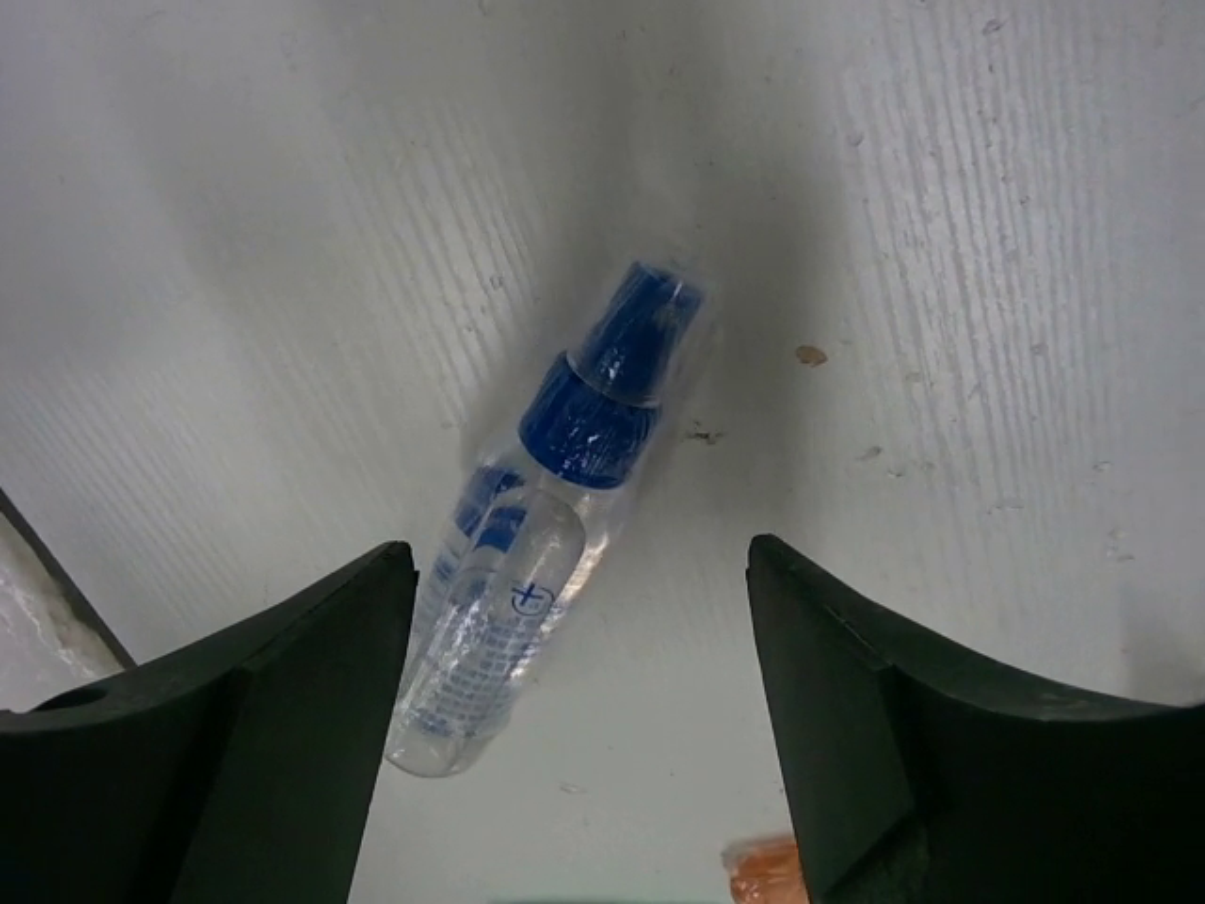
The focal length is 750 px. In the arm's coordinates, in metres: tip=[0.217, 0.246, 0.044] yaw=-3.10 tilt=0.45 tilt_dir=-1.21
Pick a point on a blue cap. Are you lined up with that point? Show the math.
Blue cap: at (588, 424)
Spot straight below the gripper: (580, 553)
Gap right in the picture ≈ 0.004 m
Gap up in the picture ≈ 0.031 m
Picture right, in the arm's axes = (cos(yaw), sin(yaw)) = (cos(-3.10), sin(-3.10)) = (-0.999, -0.042)
Picture up, in the arm's axes = (-sin(yaw), cos(yaw)) = (0.042, -0.999)
Move = gap right × picture right + gap up × picture up = 0.004 × (-0.999, -0.042) + 0.031 × (0.042, -0.999) = (-0.003, -0.031) m
New position = tip + move = (0.217, 0.246) + (-0.003, -0.031) = (0.214, 0.215) m
Length of the move = √((-0.003)² + (-0.031)²) = 0.031 m
Lined up (within 0.02 m)? 0.031 ≥ 0.02, so no
